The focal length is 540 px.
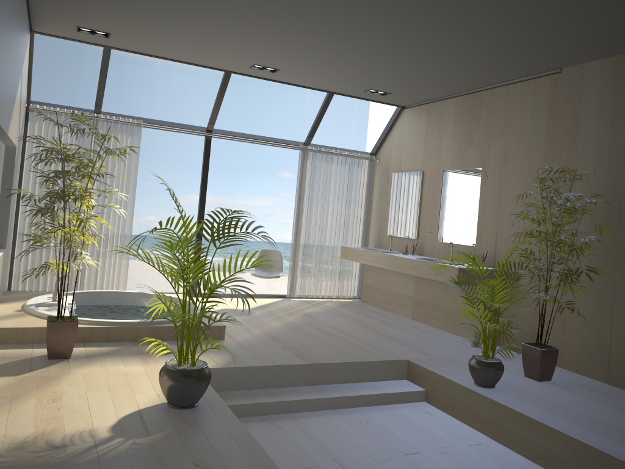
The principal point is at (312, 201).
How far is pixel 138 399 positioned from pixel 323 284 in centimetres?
453

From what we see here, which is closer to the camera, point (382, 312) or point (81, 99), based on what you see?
point (382, 312)

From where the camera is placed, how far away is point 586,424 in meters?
3.41

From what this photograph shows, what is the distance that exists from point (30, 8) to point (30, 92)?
136 cm

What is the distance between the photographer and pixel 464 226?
6123 mm

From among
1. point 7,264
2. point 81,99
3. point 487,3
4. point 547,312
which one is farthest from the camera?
point 81,99

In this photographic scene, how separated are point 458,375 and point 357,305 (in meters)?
3.09

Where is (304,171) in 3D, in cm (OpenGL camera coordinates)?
(-11, 41, -739)

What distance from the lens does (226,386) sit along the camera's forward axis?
3.94 m

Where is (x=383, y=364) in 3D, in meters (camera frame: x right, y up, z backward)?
(0.60, -1.36, -4.53)

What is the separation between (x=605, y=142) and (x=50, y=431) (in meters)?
4.60

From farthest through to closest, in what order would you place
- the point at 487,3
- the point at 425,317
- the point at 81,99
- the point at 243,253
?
the point at 243,253 > the point at 81,99 > the point at 425,317 > the point at 487,3

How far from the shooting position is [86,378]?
3.44 m

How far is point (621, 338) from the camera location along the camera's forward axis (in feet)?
14.3

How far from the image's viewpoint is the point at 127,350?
4.15m

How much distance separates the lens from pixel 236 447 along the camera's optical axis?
263 centimetres

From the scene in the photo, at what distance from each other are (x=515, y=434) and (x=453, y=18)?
2.99m

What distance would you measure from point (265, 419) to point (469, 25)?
3313 millimetres

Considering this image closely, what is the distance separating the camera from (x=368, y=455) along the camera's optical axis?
330cm

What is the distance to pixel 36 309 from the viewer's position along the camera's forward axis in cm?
457

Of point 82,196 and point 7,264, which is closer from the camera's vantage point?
point 82,196

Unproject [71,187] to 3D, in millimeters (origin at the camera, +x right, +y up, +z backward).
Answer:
(-1693, 100, -3799)

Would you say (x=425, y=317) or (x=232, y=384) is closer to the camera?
(x=232, y=384)
